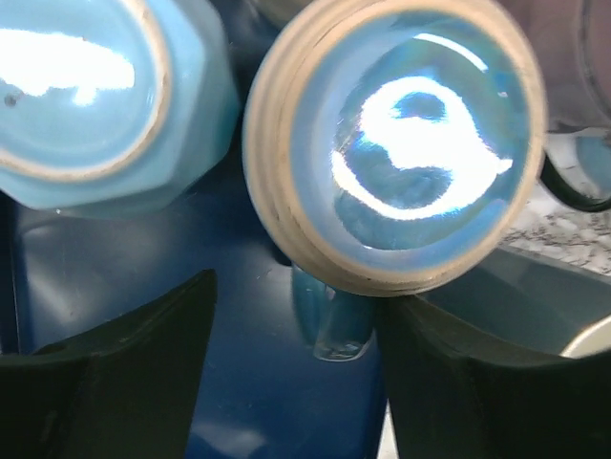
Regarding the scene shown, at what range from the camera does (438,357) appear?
0.072 m

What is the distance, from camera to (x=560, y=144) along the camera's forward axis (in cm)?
23.1

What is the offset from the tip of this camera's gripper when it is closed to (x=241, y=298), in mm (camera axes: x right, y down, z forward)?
(-32, 18, 66)

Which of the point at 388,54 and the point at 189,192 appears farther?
the point at 189,192

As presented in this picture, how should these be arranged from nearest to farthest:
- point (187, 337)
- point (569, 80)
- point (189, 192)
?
point (187, 337) < point (569, 80) < point (189, 192)

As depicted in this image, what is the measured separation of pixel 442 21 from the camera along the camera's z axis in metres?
0.085

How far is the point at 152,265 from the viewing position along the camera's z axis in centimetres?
20.1

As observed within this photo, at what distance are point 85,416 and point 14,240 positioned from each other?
16.4 centimetres

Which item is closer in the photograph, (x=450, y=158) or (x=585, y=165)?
(x=450, y=158)

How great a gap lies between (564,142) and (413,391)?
0.217m

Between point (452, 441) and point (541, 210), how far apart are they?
0.217m

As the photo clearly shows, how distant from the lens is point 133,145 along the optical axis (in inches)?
3.33

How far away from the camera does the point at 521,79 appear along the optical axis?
93mm

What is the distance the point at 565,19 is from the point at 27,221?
0.245m

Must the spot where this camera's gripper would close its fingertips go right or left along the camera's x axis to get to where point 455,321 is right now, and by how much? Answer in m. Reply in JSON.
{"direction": "right", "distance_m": 0.043}

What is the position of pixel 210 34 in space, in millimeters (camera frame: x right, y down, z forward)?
(-24, -49, 91)

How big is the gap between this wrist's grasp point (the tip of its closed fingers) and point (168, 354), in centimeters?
6.0

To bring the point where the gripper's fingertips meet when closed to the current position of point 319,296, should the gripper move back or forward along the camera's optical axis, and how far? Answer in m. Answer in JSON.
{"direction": "back", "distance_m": 0.026}

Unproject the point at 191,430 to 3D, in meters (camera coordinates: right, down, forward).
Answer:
(-0.072, 0.122, 0.230)

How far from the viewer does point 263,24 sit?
0.183 meters

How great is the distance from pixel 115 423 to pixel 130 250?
13.9 centimetres

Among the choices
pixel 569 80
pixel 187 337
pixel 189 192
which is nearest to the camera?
pixel 187 337

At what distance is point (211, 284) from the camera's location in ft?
0.482

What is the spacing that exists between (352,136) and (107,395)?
7.4cm

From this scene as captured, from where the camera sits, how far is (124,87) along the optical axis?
8.1 cm

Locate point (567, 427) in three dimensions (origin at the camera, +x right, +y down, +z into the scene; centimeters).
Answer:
(2.9, 2.2, 4.2)

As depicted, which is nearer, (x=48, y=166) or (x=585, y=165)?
(x=48, y=166)
